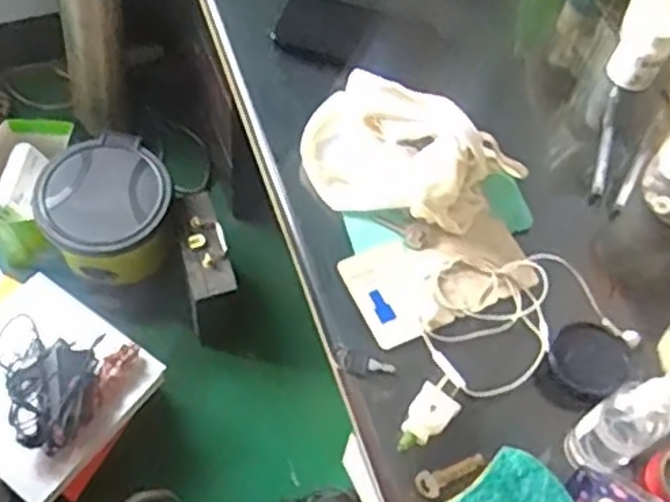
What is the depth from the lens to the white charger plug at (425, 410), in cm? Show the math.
Edge pixels: (447, 379), (399, 450)
True size parallel to the image plane ≈ 6.6 cm
Apparent size = √((447 − 399)² + (450 − 379)²) = 86 px
Focal length ≈ 790 px
Distance from the camera = focal length × true size ÷ apparent size = 790 × 6.6 ÷ 86 = 60.6 cm
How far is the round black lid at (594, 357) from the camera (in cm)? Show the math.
Edge pixels: (547, 362), (631, 362)
True size parallel to the image plane ≈ 6.7 cm
Apparent size = 631 − 547 = 84 px
Distance from the camera = focal length × true size ÷ apparent size = 790 × 6.7 ÷ 84 = 63.0 cm
